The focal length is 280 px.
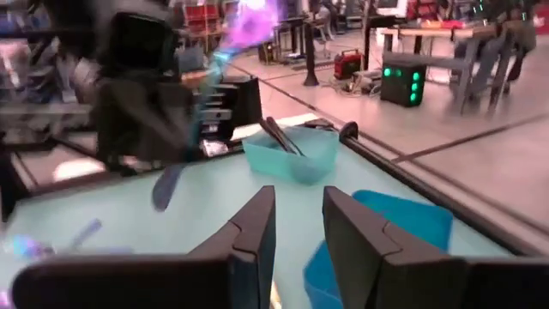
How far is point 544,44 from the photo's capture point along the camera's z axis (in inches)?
146.48

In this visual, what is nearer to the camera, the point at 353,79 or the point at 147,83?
the point at 147,83

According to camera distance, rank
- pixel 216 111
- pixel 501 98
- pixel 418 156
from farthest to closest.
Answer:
1. pixel 501 98
2. pixel 418 156
3. pixel 216 111

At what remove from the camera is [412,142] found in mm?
2442

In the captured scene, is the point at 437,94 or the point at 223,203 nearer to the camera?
the point at 223,203

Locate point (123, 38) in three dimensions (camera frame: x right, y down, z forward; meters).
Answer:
(-0.116, -0.089, 0.215)

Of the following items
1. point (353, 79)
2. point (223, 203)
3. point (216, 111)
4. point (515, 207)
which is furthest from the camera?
point (353, 79)

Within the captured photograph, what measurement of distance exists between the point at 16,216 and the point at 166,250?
1.231 ft

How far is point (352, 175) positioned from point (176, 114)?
17.23 inches

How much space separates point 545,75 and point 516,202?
3172 mm

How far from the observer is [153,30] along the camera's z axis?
225 mm

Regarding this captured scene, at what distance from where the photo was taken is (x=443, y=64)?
2.887m

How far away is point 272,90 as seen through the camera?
4.367 metres

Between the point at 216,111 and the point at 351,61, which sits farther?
the point at 351,61

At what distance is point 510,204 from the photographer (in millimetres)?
1622

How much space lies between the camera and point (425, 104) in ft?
10.736

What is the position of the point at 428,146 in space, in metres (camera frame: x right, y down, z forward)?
(1.328, -0.058, 2.349)

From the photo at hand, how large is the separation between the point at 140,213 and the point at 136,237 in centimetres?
7.2

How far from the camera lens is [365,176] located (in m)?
0.556

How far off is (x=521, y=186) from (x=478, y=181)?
0.227 m

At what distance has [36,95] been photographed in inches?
7.65

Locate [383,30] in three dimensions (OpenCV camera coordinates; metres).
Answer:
(1.436, -1.574, 3.552)

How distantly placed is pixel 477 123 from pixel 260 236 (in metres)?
3.293
